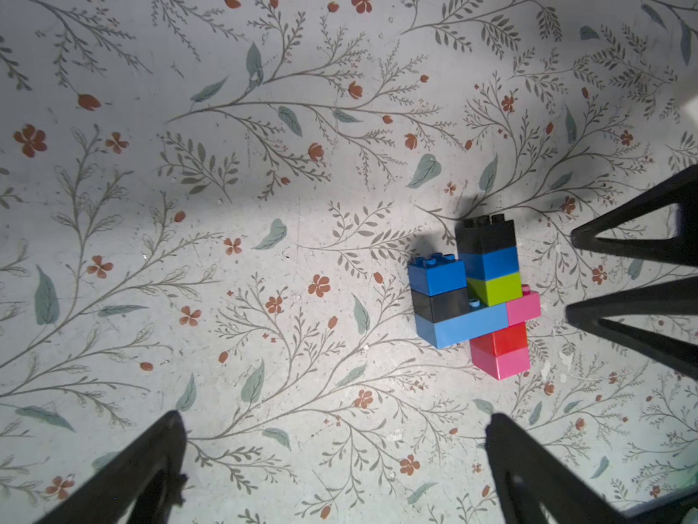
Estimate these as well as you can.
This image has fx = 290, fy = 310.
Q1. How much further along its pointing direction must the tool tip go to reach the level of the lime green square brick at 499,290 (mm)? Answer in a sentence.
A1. Measured along the approach axis, the fingertips are short of the lime green square brick at 499,290 by 132 mm.

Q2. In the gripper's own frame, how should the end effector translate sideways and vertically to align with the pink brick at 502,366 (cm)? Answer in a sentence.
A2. To line the gripper up with the pink brick at 502,366 in its own frame, it should move 12.5 cm right and 8.6 cm down.

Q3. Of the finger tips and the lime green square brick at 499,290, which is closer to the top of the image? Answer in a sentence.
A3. The lime green square brick at 499,290 is nearer the top of the image than the finger tips.

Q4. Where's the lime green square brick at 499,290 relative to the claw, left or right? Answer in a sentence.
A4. With respect to the fingers, the lime green square brick at 499,290 is located on the right.

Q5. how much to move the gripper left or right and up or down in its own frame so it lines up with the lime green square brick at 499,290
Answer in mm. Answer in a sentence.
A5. To center the lime green square brick at 499,290 on the tool axis, the gripper moves 120 mm right and 33 mm down.

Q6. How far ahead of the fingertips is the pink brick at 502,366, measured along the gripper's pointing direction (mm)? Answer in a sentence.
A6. The axial distance from the jaws to the pink brick at 502,366 is 110 mm.

